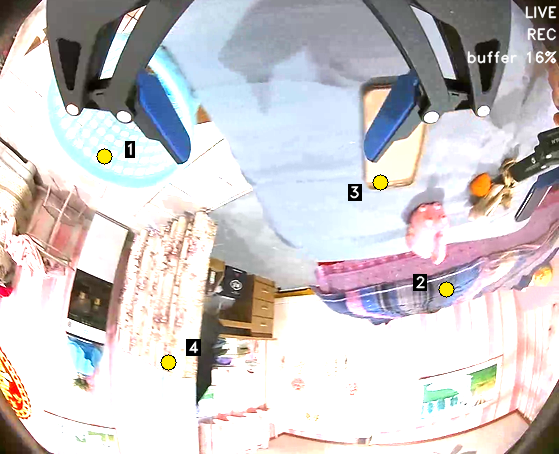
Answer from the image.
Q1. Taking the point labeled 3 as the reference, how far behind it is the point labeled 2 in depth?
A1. 25.5 inches

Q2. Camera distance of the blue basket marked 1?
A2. 10.3 inches

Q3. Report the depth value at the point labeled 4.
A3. 31.2 inches

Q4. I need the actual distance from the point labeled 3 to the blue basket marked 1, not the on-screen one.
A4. 17.3 inches

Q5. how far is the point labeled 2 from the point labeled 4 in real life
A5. 60.4 inches

